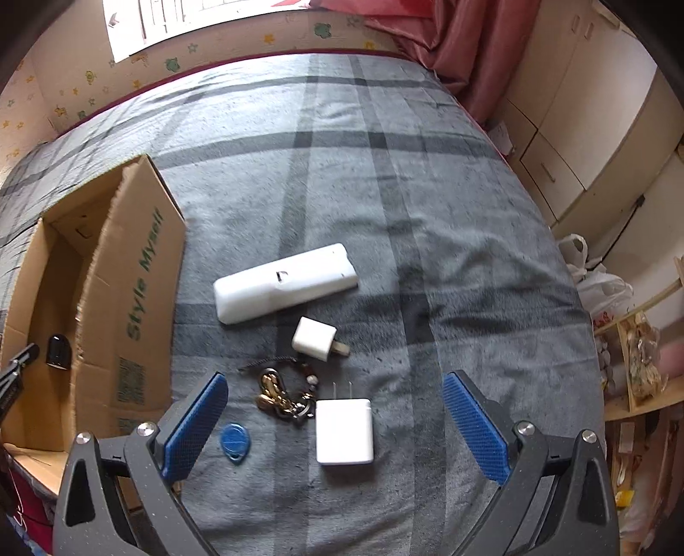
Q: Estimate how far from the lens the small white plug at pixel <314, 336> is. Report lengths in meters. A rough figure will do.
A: Around 0.20 meters.
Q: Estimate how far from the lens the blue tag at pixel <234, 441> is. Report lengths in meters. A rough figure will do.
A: Around 0.18 meters.
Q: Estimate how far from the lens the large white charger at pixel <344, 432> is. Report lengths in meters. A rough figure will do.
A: Around 0.17 meters.
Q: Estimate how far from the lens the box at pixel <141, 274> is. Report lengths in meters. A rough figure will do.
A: Around 0.17 meters.
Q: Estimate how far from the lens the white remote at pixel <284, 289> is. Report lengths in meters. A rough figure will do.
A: Around 0.23 meters.
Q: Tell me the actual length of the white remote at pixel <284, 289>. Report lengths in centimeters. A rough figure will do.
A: 13 centimeters, roughly.
